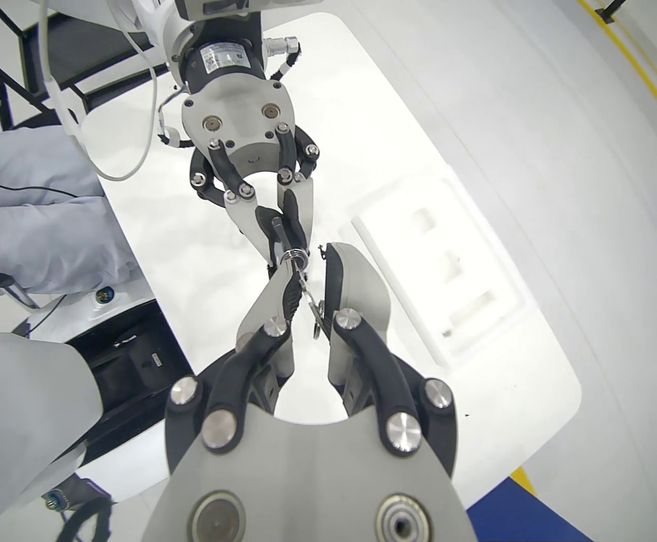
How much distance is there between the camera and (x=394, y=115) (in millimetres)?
494

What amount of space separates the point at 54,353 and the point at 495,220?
4.953ft

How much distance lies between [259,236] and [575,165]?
1.85 meters

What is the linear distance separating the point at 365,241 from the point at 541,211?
4.156 feet

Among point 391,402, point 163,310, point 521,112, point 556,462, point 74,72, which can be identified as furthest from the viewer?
point 521,112

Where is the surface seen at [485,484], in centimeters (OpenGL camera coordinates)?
(30.6, -40.8, -40.7)

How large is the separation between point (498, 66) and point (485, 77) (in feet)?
0.45

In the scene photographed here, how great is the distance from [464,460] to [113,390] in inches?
34.52

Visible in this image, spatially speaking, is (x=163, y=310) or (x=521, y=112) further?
(x=521, y=112)

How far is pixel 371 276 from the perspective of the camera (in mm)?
103

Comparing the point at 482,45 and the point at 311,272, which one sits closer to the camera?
the point at 311,272

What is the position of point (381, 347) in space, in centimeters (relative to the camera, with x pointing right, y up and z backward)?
(2.0, -2.7, -7.7)

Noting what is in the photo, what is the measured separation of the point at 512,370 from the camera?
17.37 inches

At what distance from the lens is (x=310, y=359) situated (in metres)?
0.42

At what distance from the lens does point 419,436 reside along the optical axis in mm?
55

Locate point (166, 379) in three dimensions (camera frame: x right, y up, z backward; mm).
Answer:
(-453, -346, -706)

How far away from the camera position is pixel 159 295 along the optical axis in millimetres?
415

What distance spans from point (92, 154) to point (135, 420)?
2.234 ft

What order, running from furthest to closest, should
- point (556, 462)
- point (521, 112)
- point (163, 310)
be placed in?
1. point (521, 112)
2. point (556, 462)
3. point (163, 310)

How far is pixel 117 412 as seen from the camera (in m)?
0.62

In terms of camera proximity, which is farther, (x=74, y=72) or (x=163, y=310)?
(x=74, y=72)

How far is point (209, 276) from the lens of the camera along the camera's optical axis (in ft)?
1.40

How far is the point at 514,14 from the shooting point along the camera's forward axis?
4.349ft
